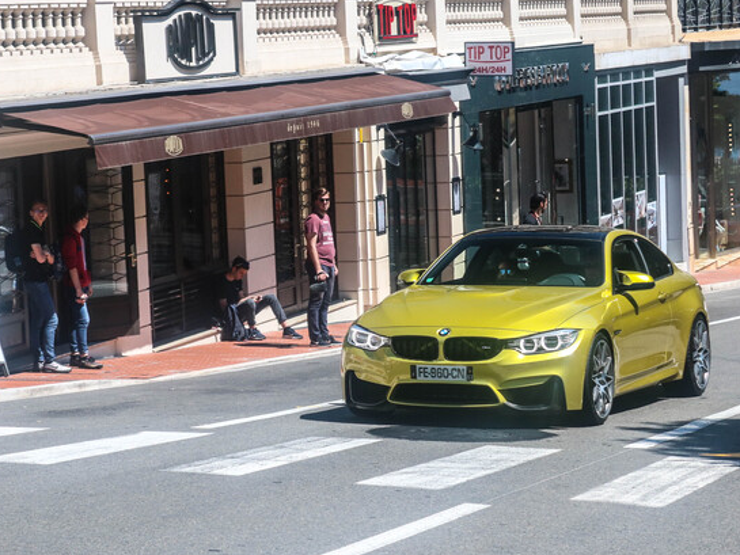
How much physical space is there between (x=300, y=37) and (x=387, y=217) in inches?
152

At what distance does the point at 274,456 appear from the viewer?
34.5ft

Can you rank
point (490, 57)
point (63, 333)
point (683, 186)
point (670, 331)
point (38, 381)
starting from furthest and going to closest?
point (683, 186) → point (490, 57) → point (63, 333) → point (38, 381) → point (670, 331)

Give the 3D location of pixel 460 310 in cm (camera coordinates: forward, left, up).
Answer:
(1177, -70, -25)

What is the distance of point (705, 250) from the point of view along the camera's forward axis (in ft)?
130

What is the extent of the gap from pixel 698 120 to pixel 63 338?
78.3 feet

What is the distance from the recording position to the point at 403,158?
2647cm

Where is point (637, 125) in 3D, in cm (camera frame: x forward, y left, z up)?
(3546, -624, 355)

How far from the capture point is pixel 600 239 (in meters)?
13.1

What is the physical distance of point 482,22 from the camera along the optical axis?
29211 millimetres

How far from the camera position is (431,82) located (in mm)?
25401

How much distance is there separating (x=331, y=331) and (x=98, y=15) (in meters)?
6.21

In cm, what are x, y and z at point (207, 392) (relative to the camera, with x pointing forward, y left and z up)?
(1528, 164, -116)

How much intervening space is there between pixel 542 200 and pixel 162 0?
18.7 feet

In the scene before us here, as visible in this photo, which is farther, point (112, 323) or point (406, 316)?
point (112, 323)

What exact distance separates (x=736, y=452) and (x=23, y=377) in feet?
27.7

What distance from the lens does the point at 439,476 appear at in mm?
9642

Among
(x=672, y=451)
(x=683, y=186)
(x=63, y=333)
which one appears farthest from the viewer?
(x=683, y=186)

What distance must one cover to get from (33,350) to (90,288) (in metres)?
1.04

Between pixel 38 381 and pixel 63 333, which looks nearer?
pixel 38 381

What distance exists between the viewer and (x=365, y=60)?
24.9 metres

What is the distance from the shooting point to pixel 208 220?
862 inches

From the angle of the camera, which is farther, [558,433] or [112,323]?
[112,323]
